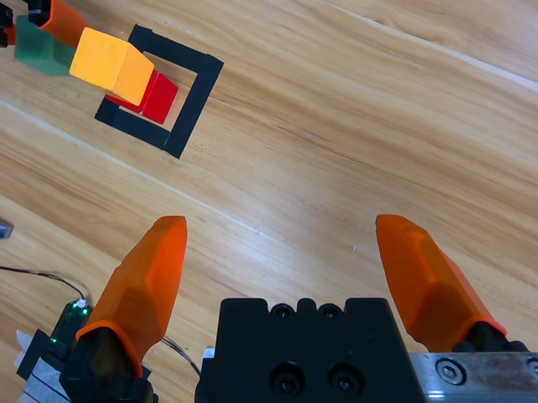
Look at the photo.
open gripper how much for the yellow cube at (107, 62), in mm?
38 mm
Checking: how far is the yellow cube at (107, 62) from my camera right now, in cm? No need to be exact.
24 cm
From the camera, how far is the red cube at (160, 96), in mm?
297 mm
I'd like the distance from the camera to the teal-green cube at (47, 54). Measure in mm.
295 mm
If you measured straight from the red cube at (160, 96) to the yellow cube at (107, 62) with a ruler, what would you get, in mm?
58 mm
